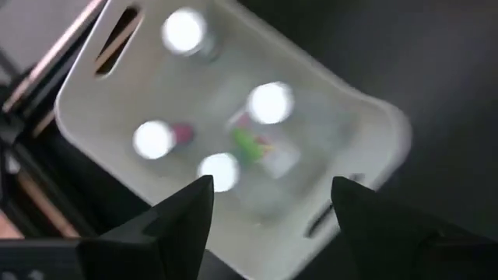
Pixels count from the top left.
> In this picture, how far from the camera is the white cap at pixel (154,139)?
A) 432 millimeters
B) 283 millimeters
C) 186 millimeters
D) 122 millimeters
C) 186 millimeters
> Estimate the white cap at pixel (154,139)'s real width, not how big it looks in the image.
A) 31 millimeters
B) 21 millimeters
A) 31 millimeters
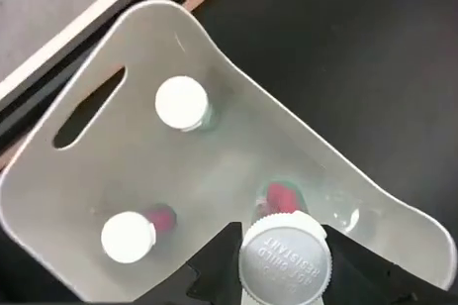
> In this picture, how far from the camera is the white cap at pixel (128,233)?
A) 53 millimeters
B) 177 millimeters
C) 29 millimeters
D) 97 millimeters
B) 177 millimeters
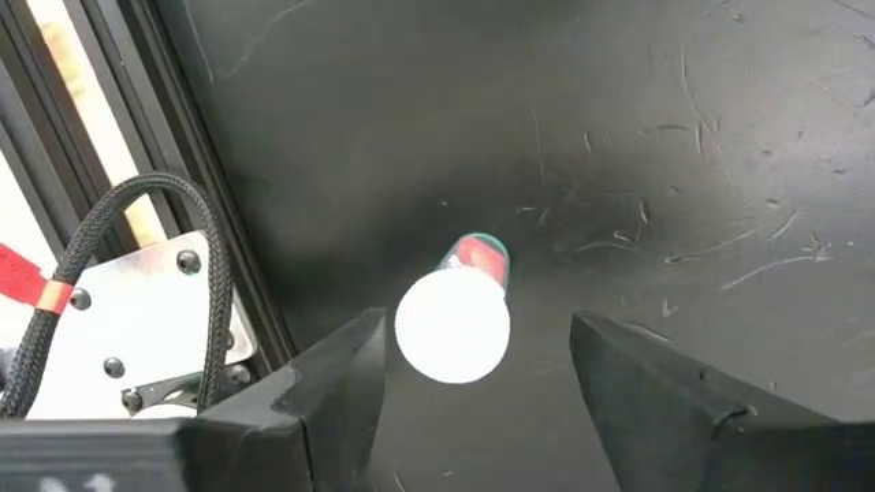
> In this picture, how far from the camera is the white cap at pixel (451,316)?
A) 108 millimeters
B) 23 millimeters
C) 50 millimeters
A) 108 millimeters
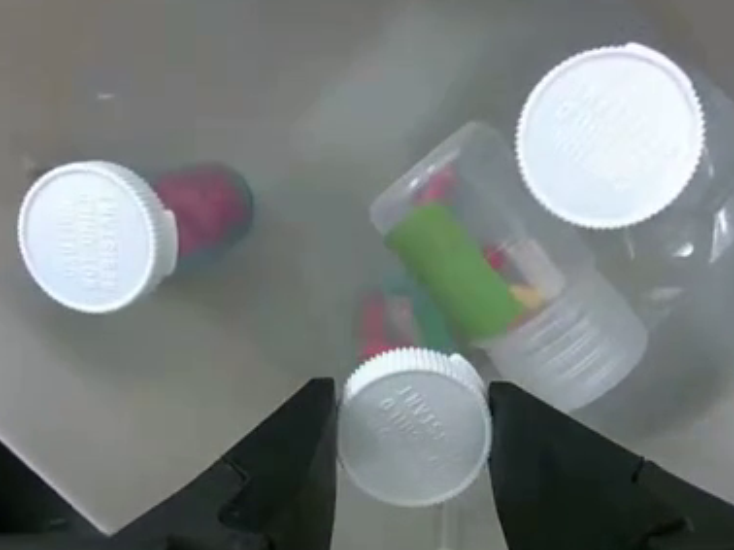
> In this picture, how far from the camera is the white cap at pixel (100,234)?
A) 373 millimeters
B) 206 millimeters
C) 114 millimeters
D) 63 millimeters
C) 114 millimeters
